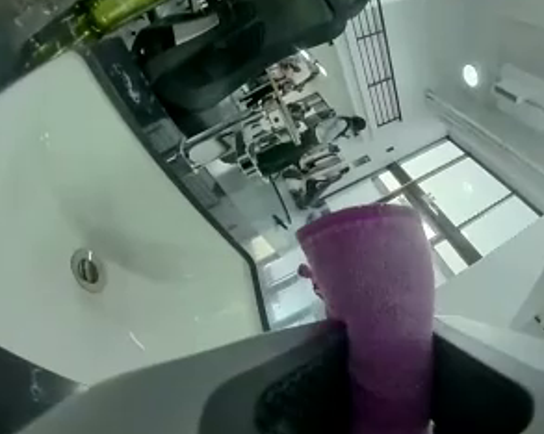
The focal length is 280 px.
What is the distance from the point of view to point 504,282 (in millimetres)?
3231

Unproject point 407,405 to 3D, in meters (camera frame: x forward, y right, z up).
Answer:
(0.085, 0.042, -0.070)

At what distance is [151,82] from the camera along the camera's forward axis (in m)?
0.867

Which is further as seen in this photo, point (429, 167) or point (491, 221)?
point (429, 167)

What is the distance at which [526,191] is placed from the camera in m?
3.955

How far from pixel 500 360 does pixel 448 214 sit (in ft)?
19.022

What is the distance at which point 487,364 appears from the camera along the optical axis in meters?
0.056

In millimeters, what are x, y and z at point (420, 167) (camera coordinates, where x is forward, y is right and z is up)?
(5751, 3342, 1110)

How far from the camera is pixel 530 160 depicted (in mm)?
3599

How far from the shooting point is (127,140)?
1.229 feet

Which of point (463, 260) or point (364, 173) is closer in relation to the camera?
point (463, 260)

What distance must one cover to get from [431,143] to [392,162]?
118.4 centimetres

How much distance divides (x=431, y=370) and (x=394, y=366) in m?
0.014

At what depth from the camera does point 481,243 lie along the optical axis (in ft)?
13.571

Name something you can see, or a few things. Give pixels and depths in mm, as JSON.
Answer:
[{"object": "cloth", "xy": [375, 336], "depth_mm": 88}]

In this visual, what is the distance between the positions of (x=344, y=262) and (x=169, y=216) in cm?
40.9

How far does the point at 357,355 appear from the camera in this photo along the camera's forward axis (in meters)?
0.092

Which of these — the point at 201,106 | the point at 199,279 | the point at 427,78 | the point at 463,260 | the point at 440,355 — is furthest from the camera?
the point at 427,78
